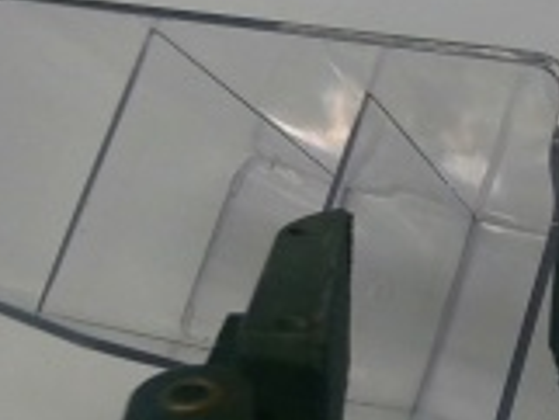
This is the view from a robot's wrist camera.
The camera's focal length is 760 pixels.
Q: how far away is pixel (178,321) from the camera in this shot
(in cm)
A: Around 24.6 centimetres.
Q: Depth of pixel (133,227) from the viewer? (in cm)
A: Around 26.8 centimetres.
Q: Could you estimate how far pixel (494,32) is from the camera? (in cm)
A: Around 22.0 centimetres.
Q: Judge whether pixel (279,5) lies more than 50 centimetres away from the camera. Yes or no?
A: No.
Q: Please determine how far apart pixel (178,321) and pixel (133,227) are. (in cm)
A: Around 4.0 centimetres.
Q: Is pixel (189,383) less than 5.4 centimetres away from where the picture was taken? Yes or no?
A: No.
